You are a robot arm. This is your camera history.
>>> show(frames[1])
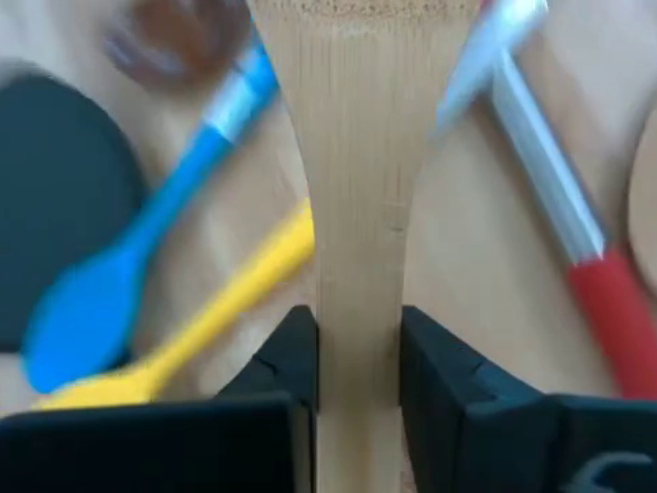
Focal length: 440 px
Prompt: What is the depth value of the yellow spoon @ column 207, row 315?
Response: 7.0 in

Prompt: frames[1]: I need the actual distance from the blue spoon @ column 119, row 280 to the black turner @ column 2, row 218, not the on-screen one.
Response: 2.4 in

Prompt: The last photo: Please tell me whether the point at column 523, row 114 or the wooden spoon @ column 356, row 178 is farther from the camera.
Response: The point at column 523, row 114

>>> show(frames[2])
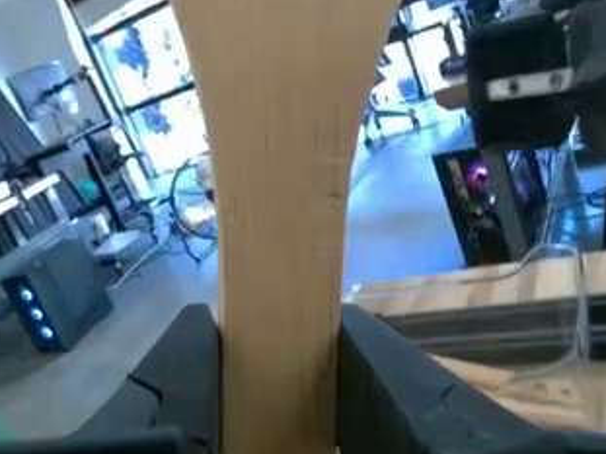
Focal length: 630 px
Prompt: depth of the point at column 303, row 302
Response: 3.9 in

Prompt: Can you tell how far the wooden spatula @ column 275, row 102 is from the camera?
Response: 3.5 in

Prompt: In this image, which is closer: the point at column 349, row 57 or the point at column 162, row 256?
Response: The point at column 349, row 57

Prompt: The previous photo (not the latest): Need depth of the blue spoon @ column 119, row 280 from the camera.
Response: 7.4 in

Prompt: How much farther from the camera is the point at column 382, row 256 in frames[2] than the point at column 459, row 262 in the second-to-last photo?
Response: 105.7 in

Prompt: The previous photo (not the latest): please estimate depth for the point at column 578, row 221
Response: 6.9 in

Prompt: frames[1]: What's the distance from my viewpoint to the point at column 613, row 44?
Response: 7.8 in

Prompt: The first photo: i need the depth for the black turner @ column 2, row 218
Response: 7.5 in

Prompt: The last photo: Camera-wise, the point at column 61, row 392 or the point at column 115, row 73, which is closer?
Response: The point at column 61, row 392

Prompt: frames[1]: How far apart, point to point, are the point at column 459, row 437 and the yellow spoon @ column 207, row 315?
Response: 5.1 in

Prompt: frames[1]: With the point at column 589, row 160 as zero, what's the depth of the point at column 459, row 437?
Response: -4.9 in

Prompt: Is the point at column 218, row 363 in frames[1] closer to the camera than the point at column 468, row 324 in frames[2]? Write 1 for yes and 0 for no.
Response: 1

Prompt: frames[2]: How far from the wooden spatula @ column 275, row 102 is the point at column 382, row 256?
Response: 110.7 in

